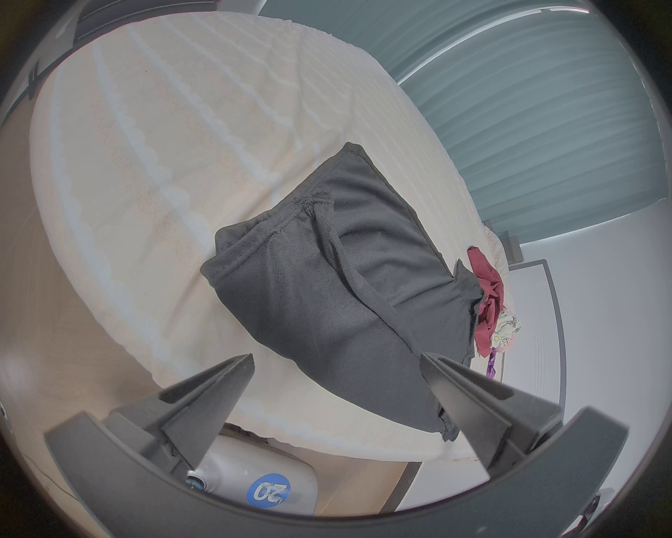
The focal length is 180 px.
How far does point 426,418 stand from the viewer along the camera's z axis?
23.7 centimetres

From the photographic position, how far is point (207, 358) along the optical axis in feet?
0.341

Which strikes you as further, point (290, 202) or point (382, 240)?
point (382, 240)

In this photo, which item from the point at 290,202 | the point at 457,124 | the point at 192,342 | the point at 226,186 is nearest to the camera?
the point at 192,342

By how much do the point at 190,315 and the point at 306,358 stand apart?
0.312 ft

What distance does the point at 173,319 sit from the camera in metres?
0.095

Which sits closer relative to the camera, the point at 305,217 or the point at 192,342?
the point at 192,342

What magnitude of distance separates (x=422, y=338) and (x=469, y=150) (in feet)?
5.201

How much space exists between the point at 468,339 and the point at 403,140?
58.2cm

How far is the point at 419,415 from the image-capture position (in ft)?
0.744

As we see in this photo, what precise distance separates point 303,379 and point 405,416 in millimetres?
187

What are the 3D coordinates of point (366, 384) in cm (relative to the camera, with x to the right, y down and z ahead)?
(3.4, 12.4, 17.5)

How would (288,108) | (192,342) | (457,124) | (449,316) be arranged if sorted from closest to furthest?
(192,342), (288,108), (449,316), (457,124)

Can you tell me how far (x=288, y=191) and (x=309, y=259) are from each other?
7.2 cm

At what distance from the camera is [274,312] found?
133 mm

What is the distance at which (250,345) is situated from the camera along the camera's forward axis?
0.406 feet

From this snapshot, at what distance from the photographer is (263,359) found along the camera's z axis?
127 mm

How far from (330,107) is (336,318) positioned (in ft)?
1.110

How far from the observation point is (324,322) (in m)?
0.159

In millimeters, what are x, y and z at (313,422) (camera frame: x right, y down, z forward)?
(-21, 143, 139)

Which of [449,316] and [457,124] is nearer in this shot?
[449,316]

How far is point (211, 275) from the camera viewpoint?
10.7 cm

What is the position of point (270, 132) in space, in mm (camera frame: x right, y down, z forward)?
(-73, -152, 168)
